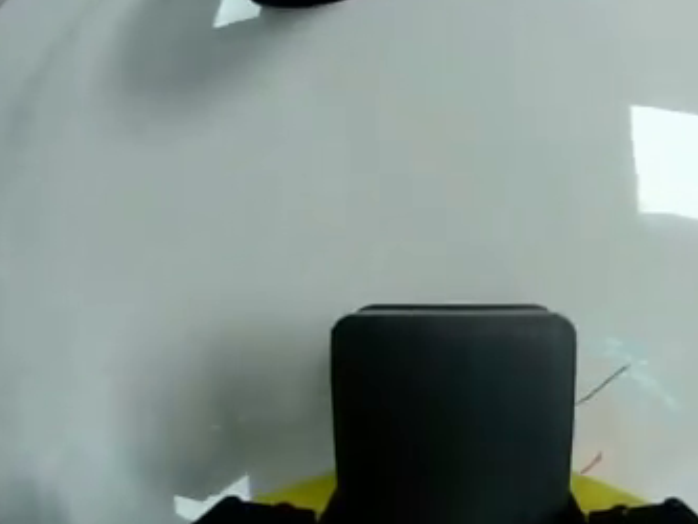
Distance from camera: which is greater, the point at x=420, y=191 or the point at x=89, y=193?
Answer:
The point at x=89, y=193.
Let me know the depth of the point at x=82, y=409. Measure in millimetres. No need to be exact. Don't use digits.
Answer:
One hundred fifty-two millimetres.
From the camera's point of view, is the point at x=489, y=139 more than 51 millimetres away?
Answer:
Yes.
